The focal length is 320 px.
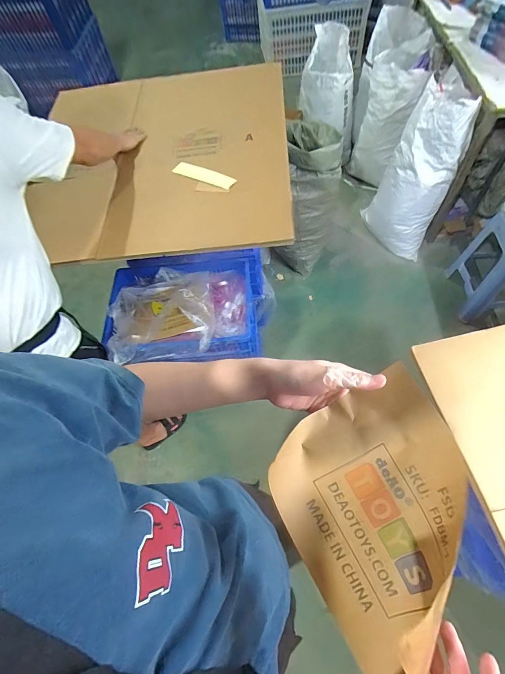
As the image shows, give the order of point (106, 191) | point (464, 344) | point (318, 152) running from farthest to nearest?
1. point (318, 152)
2. point (106, 191)
3. point (464, 344)

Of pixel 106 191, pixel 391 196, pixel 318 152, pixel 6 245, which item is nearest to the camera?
pixel 6 245

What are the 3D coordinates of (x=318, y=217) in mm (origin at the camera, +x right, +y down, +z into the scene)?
(368, -618, 1757)

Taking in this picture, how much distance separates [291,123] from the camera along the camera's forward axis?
5.482 feet

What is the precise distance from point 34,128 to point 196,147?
477 millimetres

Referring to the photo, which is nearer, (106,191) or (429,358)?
(429,358)

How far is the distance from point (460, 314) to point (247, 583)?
5.402 feet

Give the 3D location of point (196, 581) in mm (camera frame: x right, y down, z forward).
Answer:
(-52, 239, 297)

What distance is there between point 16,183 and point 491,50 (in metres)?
1.951

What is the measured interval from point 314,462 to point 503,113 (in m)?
1.723

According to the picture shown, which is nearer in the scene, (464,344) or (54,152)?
(464,344)

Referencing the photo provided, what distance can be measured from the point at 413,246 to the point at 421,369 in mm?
1428

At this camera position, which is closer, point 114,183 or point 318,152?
point 114,183

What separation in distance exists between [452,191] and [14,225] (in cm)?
183.9

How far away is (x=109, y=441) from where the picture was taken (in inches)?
14.00

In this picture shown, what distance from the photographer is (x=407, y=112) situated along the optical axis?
1.813 meters

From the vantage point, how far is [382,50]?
2.015m

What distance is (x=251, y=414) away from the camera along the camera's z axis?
1522 mm

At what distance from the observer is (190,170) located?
43.24 inches

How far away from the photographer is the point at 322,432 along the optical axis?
0.362m

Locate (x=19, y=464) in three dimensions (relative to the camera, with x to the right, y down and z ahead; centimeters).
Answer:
(-14.0, 8.0, 20.5)

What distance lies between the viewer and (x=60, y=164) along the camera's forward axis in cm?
84.5

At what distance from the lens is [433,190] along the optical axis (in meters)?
1.615
